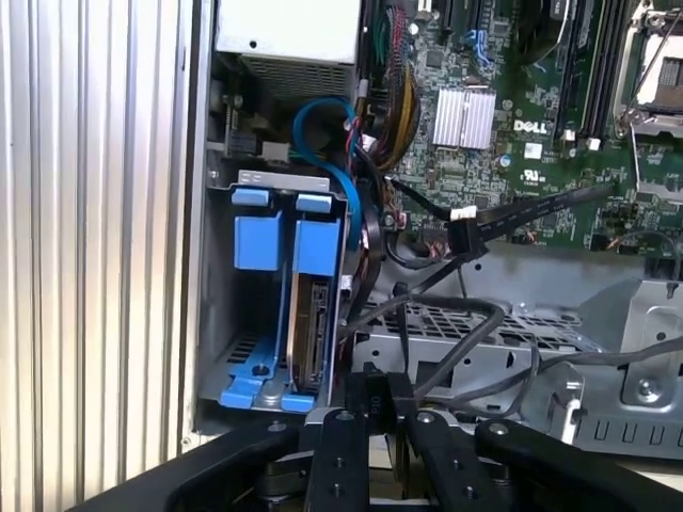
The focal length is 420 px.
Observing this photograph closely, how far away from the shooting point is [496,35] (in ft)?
1.039

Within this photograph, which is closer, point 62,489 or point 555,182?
point 555,182

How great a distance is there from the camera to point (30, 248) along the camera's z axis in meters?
0.365

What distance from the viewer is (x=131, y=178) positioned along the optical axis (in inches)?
13.99

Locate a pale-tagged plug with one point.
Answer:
(466, 228)

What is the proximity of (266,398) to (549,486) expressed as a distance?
0.162 m

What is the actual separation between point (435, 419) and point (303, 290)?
0.375 feet

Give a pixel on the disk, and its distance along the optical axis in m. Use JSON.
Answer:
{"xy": [311, 334], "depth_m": 0.221}

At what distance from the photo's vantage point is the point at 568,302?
1.193ft

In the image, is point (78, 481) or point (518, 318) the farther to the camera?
point (78, 481)

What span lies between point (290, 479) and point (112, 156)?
1.111ft

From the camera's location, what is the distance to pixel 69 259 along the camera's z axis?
366 millimetres

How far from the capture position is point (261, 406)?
8.69 inches

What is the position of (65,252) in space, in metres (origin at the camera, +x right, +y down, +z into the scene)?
(-0.242, -0.007, 0.365)

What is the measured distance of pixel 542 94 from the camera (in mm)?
323

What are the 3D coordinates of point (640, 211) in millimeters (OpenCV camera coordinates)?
(241, -39, 337)

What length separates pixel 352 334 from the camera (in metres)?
0.277

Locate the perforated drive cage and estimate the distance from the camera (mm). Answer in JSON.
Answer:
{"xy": [459, 325], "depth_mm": 310}

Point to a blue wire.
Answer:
(353, 204)

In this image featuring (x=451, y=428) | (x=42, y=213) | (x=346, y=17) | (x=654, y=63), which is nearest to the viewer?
(x=451, y=428)

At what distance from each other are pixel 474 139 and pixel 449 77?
5.1cm
